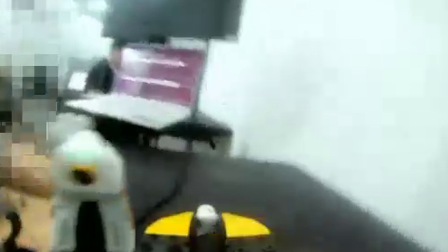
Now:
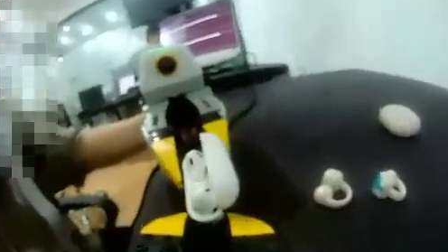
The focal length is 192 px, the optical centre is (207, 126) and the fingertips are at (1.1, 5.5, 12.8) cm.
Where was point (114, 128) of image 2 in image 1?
[29, 163]
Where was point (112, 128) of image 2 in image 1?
[27, 161]
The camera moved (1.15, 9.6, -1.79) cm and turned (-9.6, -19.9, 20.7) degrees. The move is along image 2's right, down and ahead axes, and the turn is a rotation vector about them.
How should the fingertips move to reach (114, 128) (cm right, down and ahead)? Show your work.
In image 1: (29, 163)
Lens distortion: too large to triangulate
Estimated depth ≈ 31.3 cm
Right of the camera ≈ -16.6 cm
Down from the camera ≈ 0.3 cm
Offset = (right, down, depth) - fingertips = (-16.6, 0.3, 31.3) - (1.1, 5.5, 12.8) = (-17.7, -5.2, 18.5) cm
If I closed now, would that point be between the fingertips? no
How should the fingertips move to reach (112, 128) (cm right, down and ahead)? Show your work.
In image 1: (27, 161)
Lens distortion: too large to triangulate
Estimated depth ≈ 31.3 cm
Right of the camera ≈ -17.0 cm
Down from the camera ≈ 0.3 cm
Offset = (right, down, depth) - fingertips = (-17.0, 0.3, 31.3) - (1.1, 5.5, 12.8) = (-18.1, -5.2, 18.5) cm
If I closed now, would that point be between the fingertips? no
